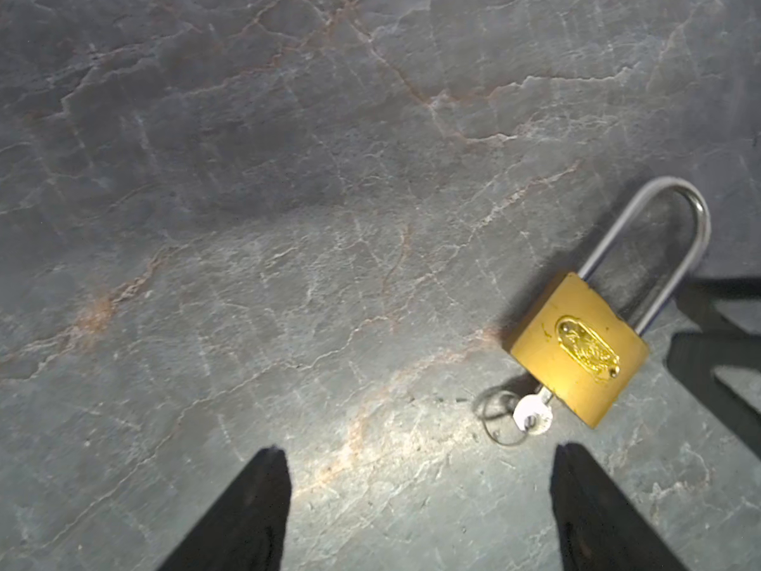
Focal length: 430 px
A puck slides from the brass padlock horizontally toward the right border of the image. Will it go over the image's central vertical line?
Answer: No.
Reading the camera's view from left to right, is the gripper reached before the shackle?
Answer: Yes.
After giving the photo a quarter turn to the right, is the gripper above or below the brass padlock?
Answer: Above.
